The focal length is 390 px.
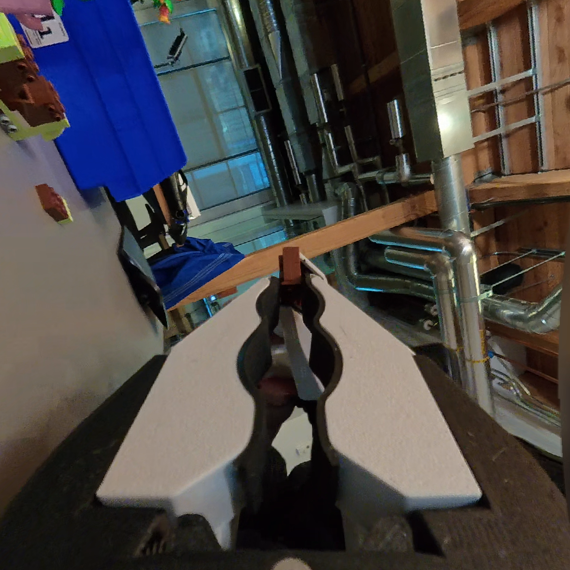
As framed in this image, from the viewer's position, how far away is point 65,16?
0.342 meters

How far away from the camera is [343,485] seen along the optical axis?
0.067 metres

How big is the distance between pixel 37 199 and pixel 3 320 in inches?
5.06

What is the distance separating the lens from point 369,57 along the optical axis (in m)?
4.242

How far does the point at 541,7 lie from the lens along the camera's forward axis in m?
2.654

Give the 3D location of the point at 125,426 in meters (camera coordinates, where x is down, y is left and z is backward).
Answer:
(0.029, 0.031, -0.075)

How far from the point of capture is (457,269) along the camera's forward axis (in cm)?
269.8

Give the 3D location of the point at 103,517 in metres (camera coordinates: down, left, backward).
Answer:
(0.037, 0.028, -0.059)

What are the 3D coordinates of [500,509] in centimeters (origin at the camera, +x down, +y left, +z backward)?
(3.7, -3.5, -5.8)

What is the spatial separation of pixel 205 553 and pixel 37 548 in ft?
0.084

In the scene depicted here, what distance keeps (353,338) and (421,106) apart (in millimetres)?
3073

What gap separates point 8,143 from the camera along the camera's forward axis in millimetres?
233

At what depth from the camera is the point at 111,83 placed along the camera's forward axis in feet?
1.179

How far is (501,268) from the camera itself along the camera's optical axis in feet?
10.823

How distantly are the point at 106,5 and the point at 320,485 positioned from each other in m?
0.427

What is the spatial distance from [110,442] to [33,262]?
5.86 inches

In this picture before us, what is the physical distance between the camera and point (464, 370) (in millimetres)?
3032
